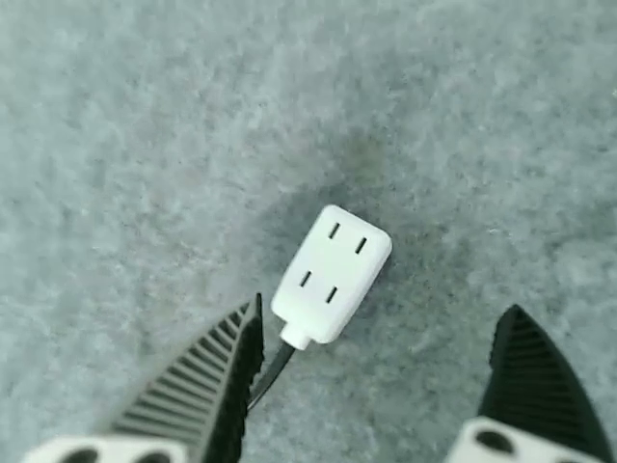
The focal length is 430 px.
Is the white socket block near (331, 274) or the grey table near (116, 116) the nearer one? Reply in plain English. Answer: Comparing how far the white socket block near (331, 274) and the grey table near (116, 116) are from the camera, the nearer is the white socket block.
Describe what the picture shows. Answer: A white socket block with a dark cable lies on a mottled grey surface, with the gripper's black fingers at the bottom of the view.
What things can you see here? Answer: A white socket block, a dark cable, a grey surface and two black gripper fingers.
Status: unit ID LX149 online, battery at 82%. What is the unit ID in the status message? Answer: LX149
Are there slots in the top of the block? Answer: Yes, there are.
